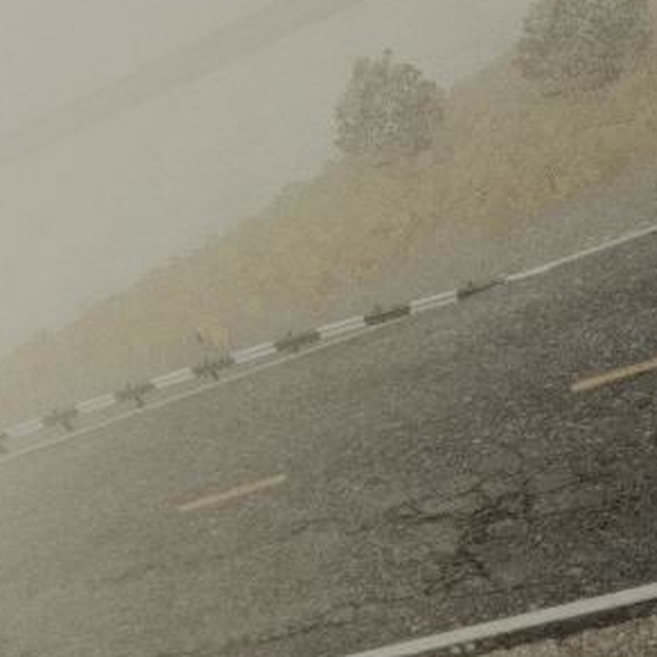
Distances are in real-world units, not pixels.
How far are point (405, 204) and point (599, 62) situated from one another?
625cm

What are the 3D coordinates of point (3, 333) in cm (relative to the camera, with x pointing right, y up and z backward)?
(-1165, -15, -2497)

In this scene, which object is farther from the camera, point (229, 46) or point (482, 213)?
point (229, 46)

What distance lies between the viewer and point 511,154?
19124mm

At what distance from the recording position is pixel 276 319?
704 inches

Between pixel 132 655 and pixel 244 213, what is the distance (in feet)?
51.3

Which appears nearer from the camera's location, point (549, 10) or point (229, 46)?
point (549, 10)

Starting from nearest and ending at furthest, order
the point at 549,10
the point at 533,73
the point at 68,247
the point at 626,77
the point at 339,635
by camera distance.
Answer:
1. the point at 339,635
2. the point at 549,10
3. the point at 626,77
4. the point at 533,73
5. the point at 68,247

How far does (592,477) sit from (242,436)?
6.68 metres

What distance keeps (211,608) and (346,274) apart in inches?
339

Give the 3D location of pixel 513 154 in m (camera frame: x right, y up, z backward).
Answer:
(4.73, 4.51, -19.14)

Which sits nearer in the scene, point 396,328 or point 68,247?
point 396,328

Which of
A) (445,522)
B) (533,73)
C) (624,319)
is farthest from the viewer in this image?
(533,73)

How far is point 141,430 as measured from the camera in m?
16.2

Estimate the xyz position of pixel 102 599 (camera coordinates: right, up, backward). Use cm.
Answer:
(-406, -484, -1265)

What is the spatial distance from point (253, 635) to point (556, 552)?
465 centimetres

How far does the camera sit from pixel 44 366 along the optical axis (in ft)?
69.3

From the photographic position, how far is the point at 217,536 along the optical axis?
41.9ft

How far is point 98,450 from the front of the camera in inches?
638

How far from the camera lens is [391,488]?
12116mm
